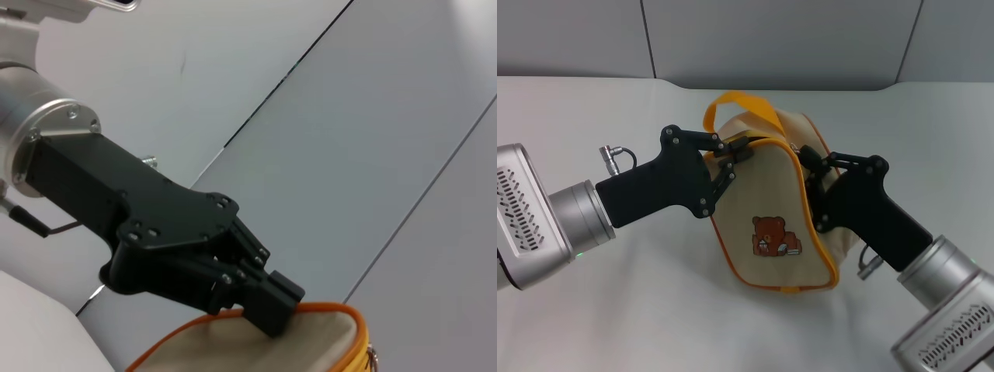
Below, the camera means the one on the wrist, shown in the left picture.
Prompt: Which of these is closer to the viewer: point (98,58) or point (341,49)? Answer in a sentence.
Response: Of point (98,58) and point (341,49), the shallower in depth is point (98,58).

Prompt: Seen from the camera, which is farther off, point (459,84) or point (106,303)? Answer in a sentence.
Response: Between point (459,84) and point (106,303), the greater distance from the camera belongs to point (106,303).

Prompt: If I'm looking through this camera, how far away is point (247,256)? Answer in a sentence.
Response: Seen from the camera, point (247,256) lies at a depth of 21.5 centimetres.

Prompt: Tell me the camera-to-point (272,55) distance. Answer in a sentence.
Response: The distance from the camera to point (272,55) is 85.2 centimetres.

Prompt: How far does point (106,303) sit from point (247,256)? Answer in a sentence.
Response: The direct distance between point (247,256) and point (106,303) works out to 64.3 centimetres.

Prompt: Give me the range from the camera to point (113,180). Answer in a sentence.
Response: From the lens, point (113,180) is about 21.2 centimetres away.

